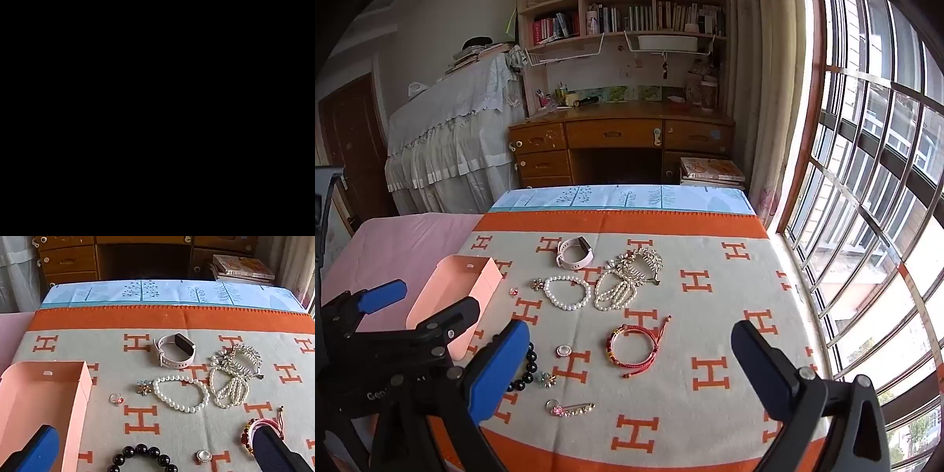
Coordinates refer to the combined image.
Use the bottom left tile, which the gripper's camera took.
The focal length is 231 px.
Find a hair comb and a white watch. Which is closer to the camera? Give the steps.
Hair comb: pixel (235, 376), depth ≈ 34.4 cm
White watch: pixel (176, 348), depth ≈ 39.0 cm
Comparison: 34.4 < 39.0
Closer: hair comb
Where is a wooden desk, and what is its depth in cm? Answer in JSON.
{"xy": [147, 236], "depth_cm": 101.1}
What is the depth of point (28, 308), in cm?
122.4
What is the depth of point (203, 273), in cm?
114.3
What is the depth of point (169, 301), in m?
0.49
